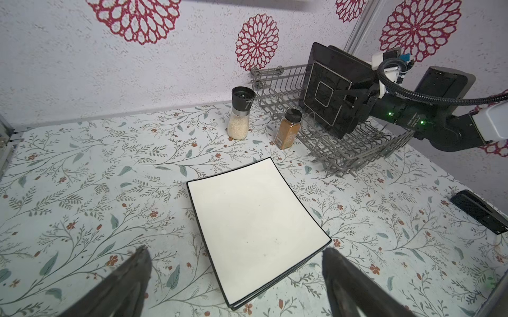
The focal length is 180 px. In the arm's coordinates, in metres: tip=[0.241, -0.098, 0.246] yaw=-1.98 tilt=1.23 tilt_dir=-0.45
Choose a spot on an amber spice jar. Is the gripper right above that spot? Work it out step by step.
Amber spice jar: at (291, 120)
Going straight down, the gripper lands at: (218, 311)
Error right in the image ≈ 0.160 m
Error up in the image ≈ 0.356 m
Image right, in the arm's axes = (cos(yaw), sin(yaw)) = (cos(-1.98), sin(-1.98)) = (-0.398, -0.917)
Image up, in the arm's axes = (-sin(yaw), cos(yaw)) = (0.917, -0.398)
Move = error right · image right + error up · image up = 0.160 · (-0.398, -0.917) + 0.356 · (0.917, -0.398) = (0.263, -0.288) m
Goal = tip + move = (0.241, -0.098) + (0.263, -0.288) = (0.504, -0.386) m
Distance to move = √(0.263² + (-0.288)²) = 0.390 m
Lined up (within 0.02 m)? 0.390 ≥ 0.02, so no
